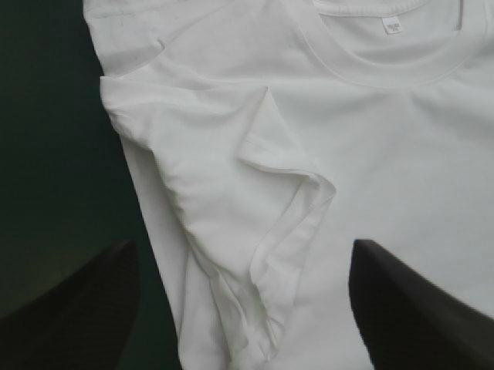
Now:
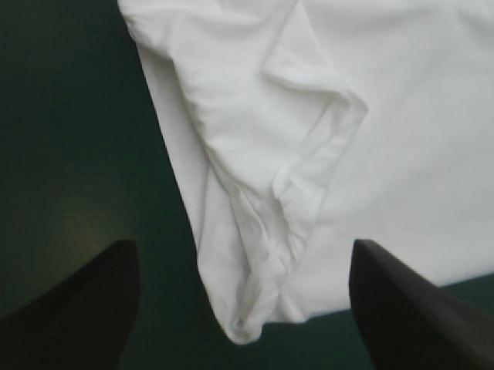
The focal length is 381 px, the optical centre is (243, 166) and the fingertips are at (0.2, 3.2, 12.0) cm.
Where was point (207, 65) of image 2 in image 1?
[185, 153]
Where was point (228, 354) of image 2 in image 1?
out of view
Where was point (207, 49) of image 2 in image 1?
[185, 139]
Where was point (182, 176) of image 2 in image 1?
[163, 260]
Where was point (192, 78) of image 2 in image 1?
[171, 167]
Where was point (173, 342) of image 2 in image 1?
out of view
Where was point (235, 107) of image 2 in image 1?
[212, 192]
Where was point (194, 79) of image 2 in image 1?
[173, 168]
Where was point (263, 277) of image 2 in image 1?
[243, 366]
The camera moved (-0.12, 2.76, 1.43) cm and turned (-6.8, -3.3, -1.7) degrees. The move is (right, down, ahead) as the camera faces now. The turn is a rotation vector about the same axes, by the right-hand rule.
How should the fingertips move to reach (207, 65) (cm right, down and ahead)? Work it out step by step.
Match in image 1: (185, 153)
Lens distortion: small
Corrected for the turn = (185, 153) rotated by (6.8, 3.3, 1.7) degrees = (208, 106)
Disparity in y = 106 - 65 = 41 px
Pixels from centre = 106 - 166 = -60 px
Depth = (focal length * move down - pixels from centre * move ahead) / disparity = (381 * 2.76 - (-60) * 1.43) / 41 = (1051.56 - (-85.8)) / 41 = 1137.36 / 41 = 27.7 cm
Right of the camera = (x - centre x) * depth / focal length = (207 - 243) * 27.7 / 381 = -2.6 cm
Down from the camera = (y - centre y) * depth / focal length = (65 - 166) * 27.7 / 381 = -7.3 cm
Offset = (right, down, depth) - fingertips = (-2.6, -7.3, 27.7) - (0.2, 3.2, 12.0) = (-2.8, -10.5, 15.7) cm
Between the fingers? no
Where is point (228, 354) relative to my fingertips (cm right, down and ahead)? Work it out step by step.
Match in image 1: out of view, so can't triangulate
Depth by eye ~ 28.8 cm
Right of the camera = (x - centre x) * depth / focal length = (228 - 243) * 28.8 / 381 = -1.1 cm
Down from the camera = (y - centre y) * depth / focal length = (354 - 166) * 28.8 / 381 = 14.2 cm
Offset = (right, down, depth) - fingertips = (-1.1, 14.2, 28.8) - (0.2, 3.2, 12.0) = (-1.3, 11.0, 16.8) cm
Between the fingers? no
